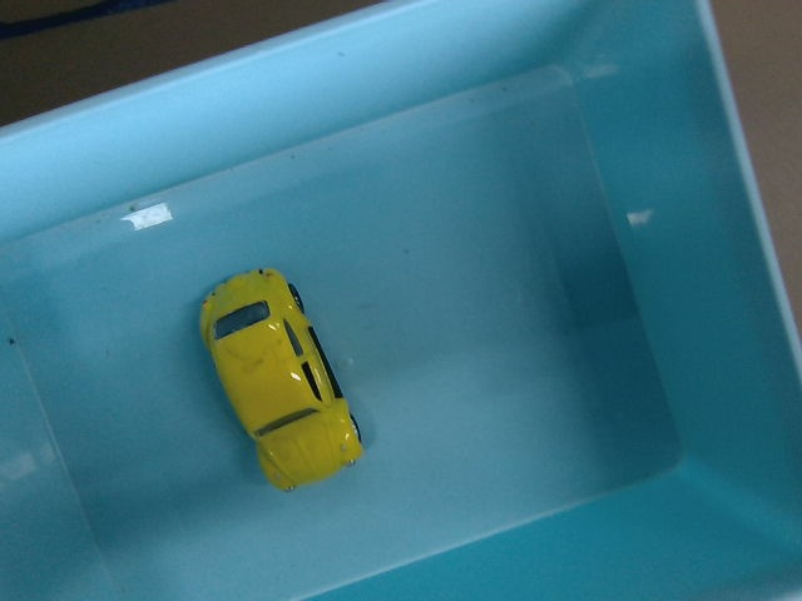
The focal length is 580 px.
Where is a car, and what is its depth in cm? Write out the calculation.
Position in the image: (260, 338)
Edge pixels: (232, 276), (322, 479)
Size in the image = sqrt((322 - 232)**2 + (479 - 276)**2) = 222 px
Real size ~ 10.6 cm
Depth = focal length * real size / size in the image = 580 * 10.6 / 222 = 27.7 cm
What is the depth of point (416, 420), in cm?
29.8
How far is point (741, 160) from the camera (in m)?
0.19
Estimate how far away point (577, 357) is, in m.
0.30
